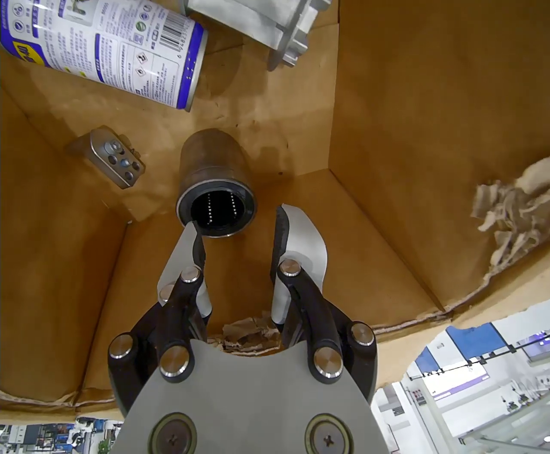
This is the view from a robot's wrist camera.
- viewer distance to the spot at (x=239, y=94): 14.9cm
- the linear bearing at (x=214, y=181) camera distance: 12.7cm
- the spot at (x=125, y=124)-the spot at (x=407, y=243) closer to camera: the spot at (x=407, y=243)
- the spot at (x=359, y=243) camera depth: 15.2cm
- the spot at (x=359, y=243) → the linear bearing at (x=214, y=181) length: 11.2cm
